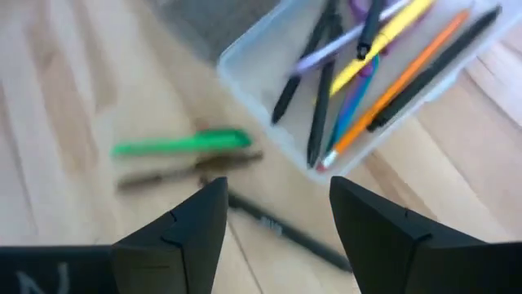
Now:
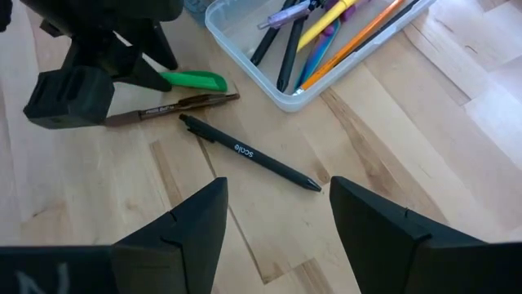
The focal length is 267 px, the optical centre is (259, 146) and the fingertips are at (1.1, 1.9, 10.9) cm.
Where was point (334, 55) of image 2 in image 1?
[374, 105]
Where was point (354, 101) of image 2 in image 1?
[399, 162]
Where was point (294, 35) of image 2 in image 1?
[324, 81]
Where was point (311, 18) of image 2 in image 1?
[345, 56]
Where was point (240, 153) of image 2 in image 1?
[267, 227]
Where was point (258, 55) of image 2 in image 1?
[280, 107]
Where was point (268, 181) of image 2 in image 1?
[297, 255]
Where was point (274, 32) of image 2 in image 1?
[298, 78]
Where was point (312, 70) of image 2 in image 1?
[347, 126]
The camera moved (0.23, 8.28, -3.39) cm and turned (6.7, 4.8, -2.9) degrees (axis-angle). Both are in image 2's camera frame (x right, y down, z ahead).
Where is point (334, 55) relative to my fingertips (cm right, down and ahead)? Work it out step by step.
In image 1: (374, 105)
Lens distortion: small
Corrected for the turn = (374, 105) rotated by (-6.7, -4.8, 2.9) degrees = (348, 142)
Shift in y = 142 - 55 = 87 px
Pixels from centre = 142 - 146 = -4 px
Depth = (focal length * move down - pixels from centre * move ahead) / shift = (267 * 8.28 - (-4) * (-3.39)) / 87 = (2210.76 - 13.56) / 87 = 2197.2 / 87 = 25.3 cm
Right of the camera = (x - centre x) * depth / focal length = (334 - 259) * 25.3 / 267 = 7.1 cm
Down from the camera = (y - centre y) * depth / focal length = (55 - 146) * 25.3 / 267 = -8.6 cm
Offset = (right, down, depth) - fingertips = (7.1, -8.6, 25.3) - (1.1, 1.9, 10.9) = (6.0, -10.5, 14.4) cm
Between the fingers? no
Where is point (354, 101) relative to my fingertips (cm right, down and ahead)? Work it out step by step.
In image 1: (399, 162)
Lens distortion: small
Corrected for the turn = (399, 162) rotated by (-6.7, -4.8, 2.9) degrees = (372, 199)
Shift in y = 199 - 101 = 98 px
Pixels from centre = 199 - 146 = 53 px
Depth = (focal length * move down - pixels from centre * move ahead) / shift = (267 * 8.28 - 53 * (-3.39)) / 98 = (2210.76 - (-179.67)) / 98 = 2390.43 / 98 = 24.4 cm
Right of the camera = (x - centre x) * depth / focal length = (354 - 259) * 24.4 / 267 = 8.7 cm
Down from the camera = (y - centre y) * depth / focal length = (101 - 146) * 24.4 / 267 = -4.1 cm
Offset = (right, down, depth) - fingertips = (8.7, -4.1, 24.4) - (1.1, 1.9, 10.9) = (7.6, -6.0, 13.5) cm
Between the fingers? no
